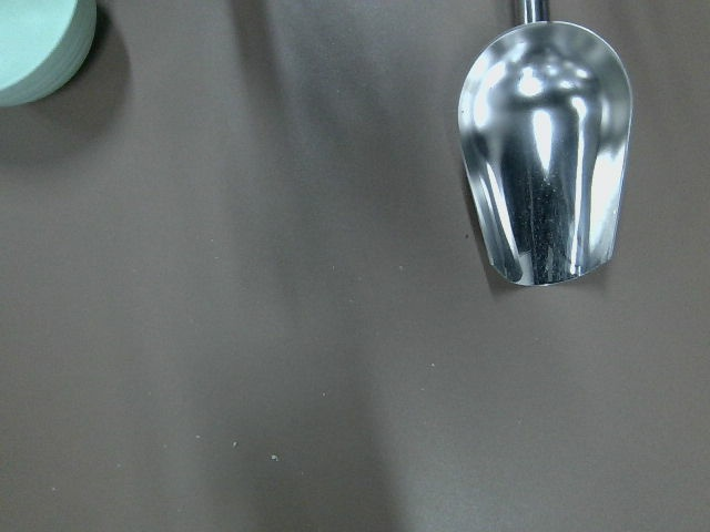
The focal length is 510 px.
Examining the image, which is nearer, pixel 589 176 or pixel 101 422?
pixel 589 176

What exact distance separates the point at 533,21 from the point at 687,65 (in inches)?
4.46

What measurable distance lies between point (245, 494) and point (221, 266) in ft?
0.473

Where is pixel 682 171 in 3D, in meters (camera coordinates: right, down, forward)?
(0.199, -0.057, 0.312)

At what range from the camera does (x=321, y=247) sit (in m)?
0.329

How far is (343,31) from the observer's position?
343 mm

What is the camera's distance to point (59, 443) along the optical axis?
0.333 metres

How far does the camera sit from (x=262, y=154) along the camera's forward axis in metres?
0.339

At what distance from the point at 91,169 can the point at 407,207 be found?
0.216 meters

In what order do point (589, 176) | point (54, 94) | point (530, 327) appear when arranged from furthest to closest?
point (54, 94) → point (530, 327) → point (589, 176)

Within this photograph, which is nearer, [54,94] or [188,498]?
[188,498]

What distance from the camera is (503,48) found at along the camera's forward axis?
11.15 inches

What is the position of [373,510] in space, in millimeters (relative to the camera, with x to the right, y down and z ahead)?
(10, 149, 310)

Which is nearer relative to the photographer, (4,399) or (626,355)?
(626,355)

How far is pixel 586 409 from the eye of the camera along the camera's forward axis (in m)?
0.304

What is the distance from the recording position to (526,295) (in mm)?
314

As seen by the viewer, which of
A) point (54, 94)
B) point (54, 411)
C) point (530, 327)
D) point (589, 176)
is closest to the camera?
point (589, 176)

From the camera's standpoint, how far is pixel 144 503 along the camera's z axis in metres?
0.324

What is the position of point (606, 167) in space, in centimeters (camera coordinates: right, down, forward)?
(14.0, -5.4, 28.8)

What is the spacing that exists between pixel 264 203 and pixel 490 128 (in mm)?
148

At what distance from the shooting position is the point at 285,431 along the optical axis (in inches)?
12.60

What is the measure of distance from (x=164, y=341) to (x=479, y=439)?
0.207m

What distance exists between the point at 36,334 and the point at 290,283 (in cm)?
17.5
